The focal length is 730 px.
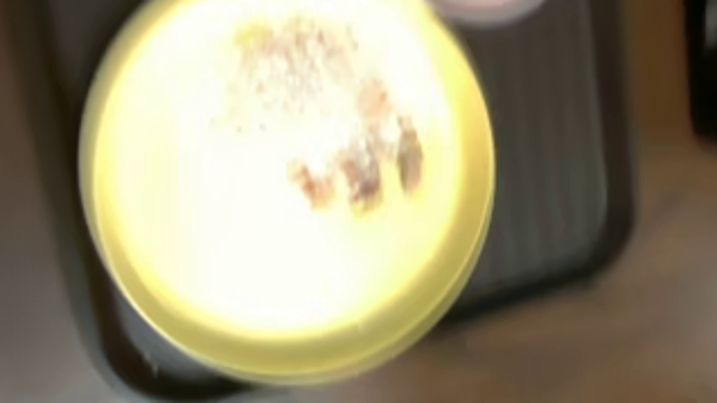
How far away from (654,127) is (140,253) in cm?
29.5

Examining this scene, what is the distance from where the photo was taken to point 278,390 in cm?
35.2

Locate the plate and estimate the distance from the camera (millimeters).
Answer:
(287, 163), 333 millimeters

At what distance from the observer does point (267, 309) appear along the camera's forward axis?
13.36 inches

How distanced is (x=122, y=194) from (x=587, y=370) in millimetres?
278

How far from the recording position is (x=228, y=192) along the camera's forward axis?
1.070 ft

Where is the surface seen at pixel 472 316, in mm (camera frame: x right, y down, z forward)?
(62, 61, 388)

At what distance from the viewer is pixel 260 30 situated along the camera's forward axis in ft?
1.051

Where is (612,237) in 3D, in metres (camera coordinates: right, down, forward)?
(0.151, 0.022, 0.420)

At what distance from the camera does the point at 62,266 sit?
31.0 centimetres

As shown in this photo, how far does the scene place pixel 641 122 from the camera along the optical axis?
0.418 meters

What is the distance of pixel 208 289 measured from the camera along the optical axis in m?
0.328

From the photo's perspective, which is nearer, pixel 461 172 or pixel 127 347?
pixel 127 347

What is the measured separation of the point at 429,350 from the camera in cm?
38.1

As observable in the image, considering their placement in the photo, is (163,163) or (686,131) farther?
(686,131)

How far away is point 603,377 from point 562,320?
0.052 m

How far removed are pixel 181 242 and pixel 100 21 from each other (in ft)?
0.307

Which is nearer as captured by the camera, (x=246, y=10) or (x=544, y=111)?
(x=246, y=10)
